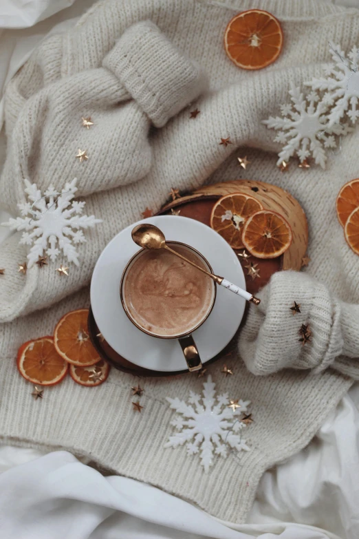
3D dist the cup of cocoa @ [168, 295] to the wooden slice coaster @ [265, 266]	4.1 inches
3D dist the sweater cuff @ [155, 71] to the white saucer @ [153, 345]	10.3 inches
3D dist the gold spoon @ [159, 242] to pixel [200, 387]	6.9 inches
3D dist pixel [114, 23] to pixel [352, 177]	11.1 inches
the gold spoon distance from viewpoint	26.7 inches
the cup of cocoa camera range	27.3 inches
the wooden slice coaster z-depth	28.7 inches
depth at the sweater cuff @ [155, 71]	28.1 inches
